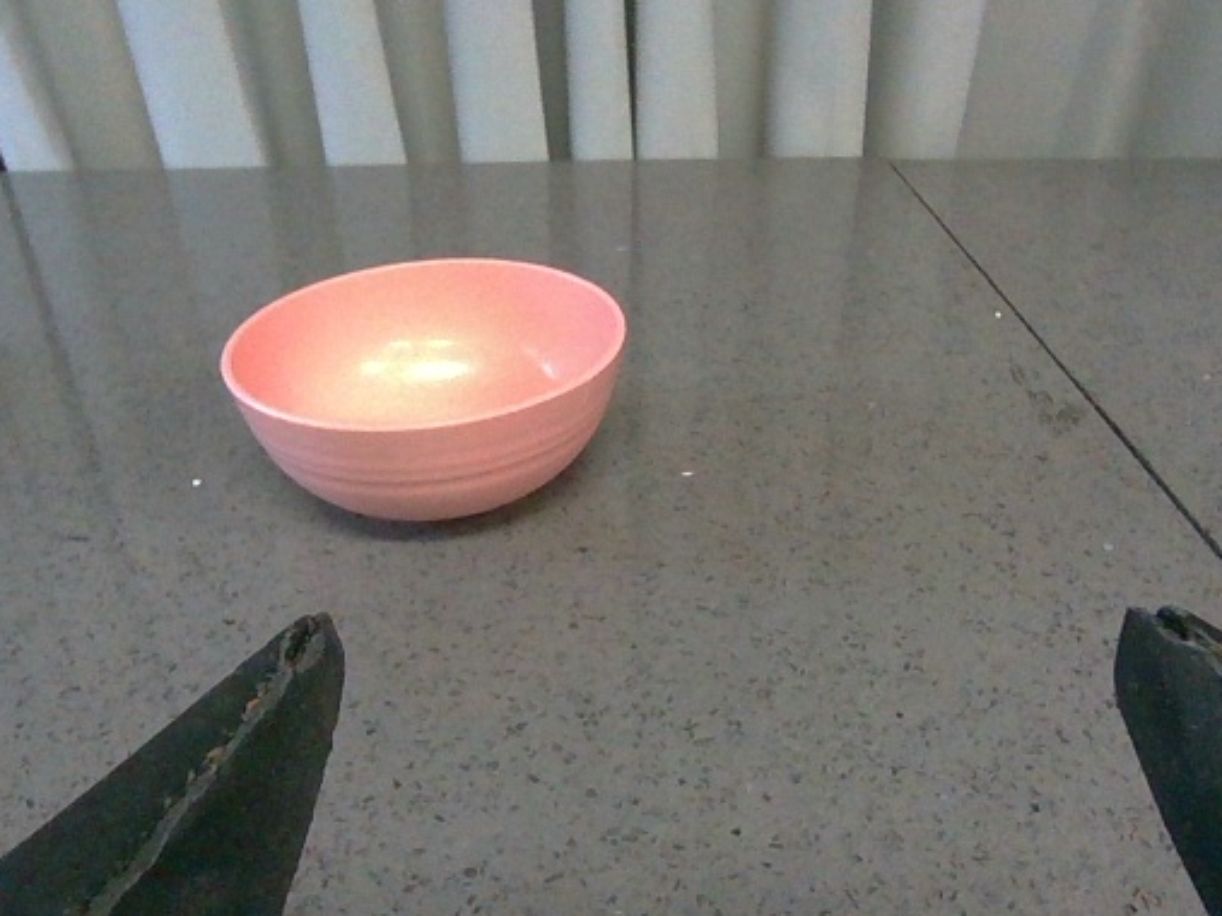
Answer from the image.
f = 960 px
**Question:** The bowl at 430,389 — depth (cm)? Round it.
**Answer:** approx. 40cm

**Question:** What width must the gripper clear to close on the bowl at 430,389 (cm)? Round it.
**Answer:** approx. 12cm

